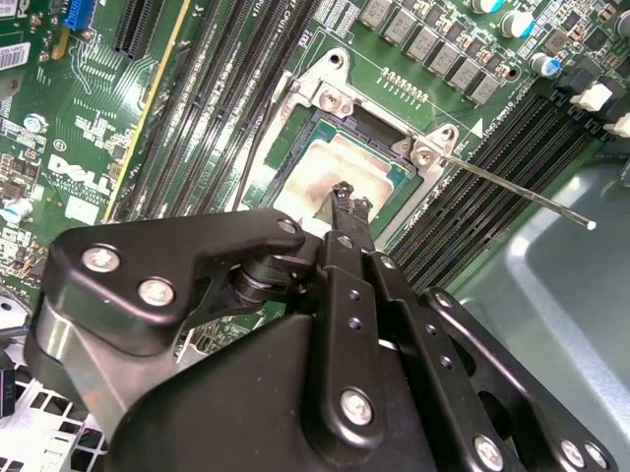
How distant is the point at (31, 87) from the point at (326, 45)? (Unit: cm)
11.5 cm.
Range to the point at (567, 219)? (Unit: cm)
17.6 cm.
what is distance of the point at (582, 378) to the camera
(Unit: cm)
13.8 cm.
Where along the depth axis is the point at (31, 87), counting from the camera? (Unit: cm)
15.0 cm.
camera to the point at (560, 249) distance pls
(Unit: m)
0.173 m.
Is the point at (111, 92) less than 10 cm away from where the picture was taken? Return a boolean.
False
